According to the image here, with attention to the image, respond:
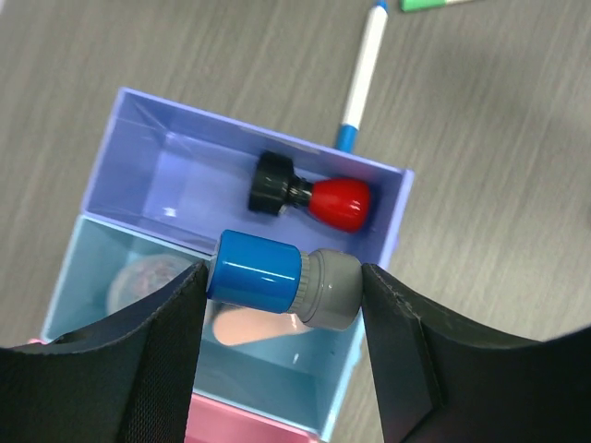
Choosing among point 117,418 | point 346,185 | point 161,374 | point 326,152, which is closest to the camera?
point 117,418

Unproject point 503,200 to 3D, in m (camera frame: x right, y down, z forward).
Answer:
(0.151, -0.017, 0.262)

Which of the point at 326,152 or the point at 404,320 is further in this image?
the point at 326,152

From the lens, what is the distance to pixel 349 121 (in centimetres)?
25.7

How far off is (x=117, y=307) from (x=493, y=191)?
0.266 m

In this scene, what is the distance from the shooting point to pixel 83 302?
0.741 ft

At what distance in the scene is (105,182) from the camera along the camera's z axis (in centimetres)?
20.7

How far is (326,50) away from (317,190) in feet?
0.366

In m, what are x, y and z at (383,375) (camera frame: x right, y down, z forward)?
(0.027, 0.047, 0.112)

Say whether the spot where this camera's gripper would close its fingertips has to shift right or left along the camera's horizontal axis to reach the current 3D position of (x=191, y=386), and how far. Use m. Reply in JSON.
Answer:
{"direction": "left", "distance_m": 0.031}

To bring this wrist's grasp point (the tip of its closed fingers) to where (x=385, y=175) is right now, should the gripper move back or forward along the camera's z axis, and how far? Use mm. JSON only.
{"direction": "forward", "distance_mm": 56}

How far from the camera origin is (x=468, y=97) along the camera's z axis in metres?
0.263

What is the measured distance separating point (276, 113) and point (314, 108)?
28mm

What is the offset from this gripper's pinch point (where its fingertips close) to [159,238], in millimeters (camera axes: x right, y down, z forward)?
(-72, -10, 49)

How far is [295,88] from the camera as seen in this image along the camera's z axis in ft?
0.875

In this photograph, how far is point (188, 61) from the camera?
269 mm

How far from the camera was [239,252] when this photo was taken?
0.130 m

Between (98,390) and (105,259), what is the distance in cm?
19.7

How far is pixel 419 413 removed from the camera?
0.083 m

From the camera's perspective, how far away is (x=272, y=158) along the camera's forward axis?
0.230m

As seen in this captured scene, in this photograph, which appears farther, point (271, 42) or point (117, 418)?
point (271, 42)

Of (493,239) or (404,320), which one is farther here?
(493,239)

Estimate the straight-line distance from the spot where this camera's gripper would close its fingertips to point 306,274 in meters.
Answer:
0.016

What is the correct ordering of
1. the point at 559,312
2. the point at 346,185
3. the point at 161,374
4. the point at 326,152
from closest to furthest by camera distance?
the point at 161,374
the point at 326,152
the point at 346,185
the point at 559,312

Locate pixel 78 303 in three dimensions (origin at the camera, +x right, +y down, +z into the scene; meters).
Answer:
(-0.134, 0.049, 0.221)

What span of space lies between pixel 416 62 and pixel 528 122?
9.2 centimetres
